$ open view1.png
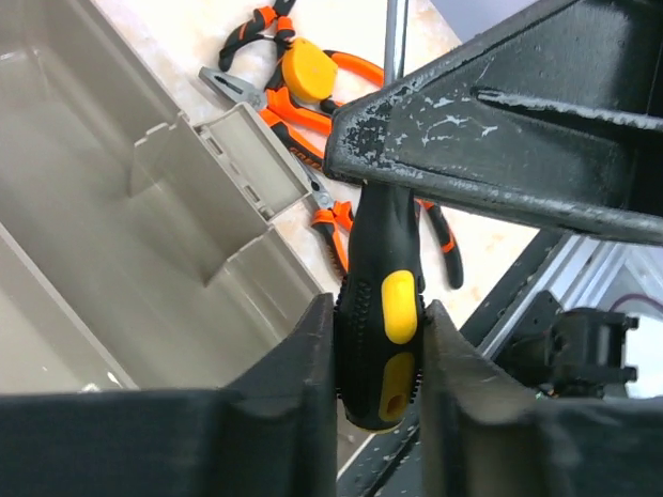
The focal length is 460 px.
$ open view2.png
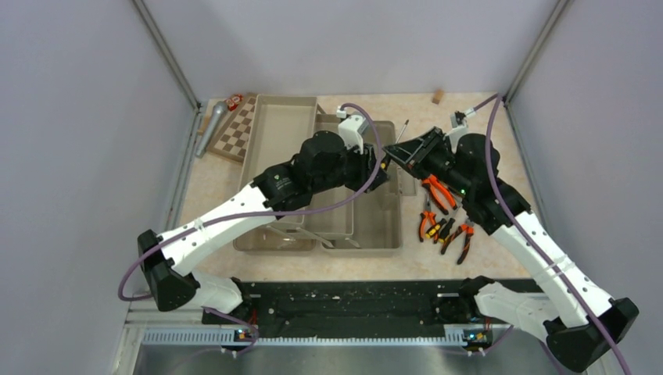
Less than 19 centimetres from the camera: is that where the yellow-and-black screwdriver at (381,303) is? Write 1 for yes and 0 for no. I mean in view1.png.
1

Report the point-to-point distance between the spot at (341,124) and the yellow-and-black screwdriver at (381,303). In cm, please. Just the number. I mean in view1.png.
4.4

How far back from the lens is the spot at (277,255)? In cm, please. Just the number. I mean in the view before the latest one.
35.4

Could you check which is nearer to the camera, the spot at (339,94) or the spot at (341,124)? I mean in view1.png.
spot at (341,124)

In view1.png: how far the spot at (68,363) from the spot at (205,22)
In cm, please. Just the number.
37.3

